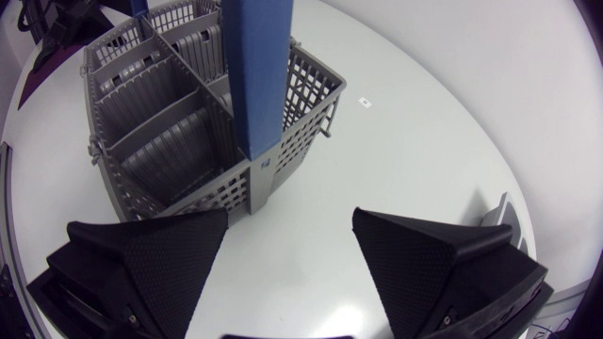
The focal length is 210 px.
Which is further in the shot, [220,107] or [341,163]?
[341,163]

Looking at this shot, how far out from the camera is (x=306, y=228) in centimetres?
20.1

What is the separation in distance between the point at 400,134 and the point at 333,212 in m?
0.163

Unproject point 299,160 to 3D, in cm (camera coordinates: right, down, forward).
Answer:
(0.6, 0.2, 20.1)

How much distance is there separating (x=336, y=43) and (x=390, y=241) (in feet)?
1.298

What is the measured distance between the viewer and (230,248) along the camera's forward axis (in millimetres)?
179

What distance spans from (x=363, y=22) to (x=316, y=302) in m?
0.602

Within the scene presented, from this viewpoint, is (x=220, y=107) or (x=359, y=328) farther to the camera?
(x=359, y=328)

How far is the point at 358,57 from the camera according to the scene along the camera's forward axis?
1.173 feet

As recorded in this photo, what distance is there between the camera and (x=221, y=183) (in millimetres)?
104

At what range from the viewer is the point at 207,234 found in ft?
0.268

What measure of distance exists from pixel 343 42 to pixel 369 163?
269 mm

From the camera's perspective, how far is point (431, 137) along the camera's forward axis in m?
0.297

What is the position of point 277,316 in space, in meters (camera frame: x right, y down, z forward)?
(-0.014, 0.144, 0.156)

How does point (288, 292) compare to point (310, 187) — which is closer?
point (288, 292)

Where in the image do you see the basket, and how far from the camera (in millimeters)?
[179, 122], 146 millimeters

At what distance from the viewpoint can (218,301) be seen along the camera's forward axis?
153mm

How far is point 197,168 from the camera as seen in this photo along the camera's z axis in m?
0.186
